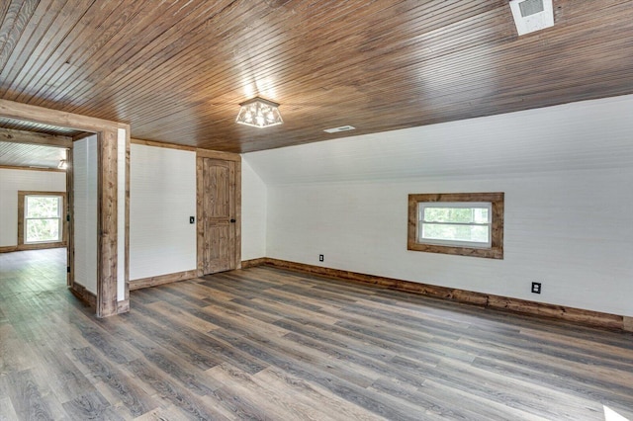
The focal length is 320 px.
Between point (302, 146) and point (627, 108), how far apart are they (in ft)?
12.6

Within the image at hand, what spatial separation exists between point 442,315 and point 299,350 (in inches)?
76.3

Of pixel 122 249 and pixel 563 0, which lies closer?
pixel 563 0

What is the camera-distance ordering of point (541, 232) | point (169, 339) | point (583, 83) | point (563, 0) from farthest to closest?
1. point (541, 232)
2. point (169, 339)
3. point (583, 83)
4. point (563, 0)

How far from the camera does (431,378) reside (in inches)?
98.2

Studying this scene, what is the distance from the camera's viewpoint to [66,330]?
11.1ft

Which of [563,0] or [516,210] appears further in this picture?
[516,210]

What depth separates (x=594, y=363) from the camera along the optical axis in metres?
2.74

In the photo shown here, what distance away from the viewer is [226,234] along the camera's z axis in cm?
628

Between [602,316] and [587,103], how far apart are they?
238cm

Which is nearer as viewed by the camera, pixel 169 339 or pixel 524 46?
pixel 524 46

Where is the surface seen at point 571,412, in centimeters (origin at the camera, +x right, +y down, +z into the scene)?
(166, 132, 210)

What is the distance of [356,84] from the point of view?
8.86 feet

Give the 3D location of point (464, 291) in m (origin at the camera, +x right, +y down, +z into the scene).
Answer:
(2.10, 1.14, 4.55)

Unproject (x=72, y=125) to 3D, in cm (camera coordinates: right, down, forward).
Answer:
(-279, -98, 368)

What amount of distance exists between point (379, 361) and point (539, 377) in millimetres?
1236

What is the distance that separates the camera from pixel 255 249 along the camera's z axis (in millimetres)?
6848

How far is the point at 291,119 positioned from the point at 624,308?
4.24 m

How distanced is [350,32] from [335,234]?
4316 mm

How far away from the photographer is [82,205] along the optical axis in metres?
4.49

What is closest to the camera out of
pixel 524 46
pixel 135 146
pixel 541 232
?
pixel 524 46

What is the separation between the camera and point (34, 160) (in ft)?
25.0

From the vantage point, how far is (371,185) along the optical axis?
548 cm
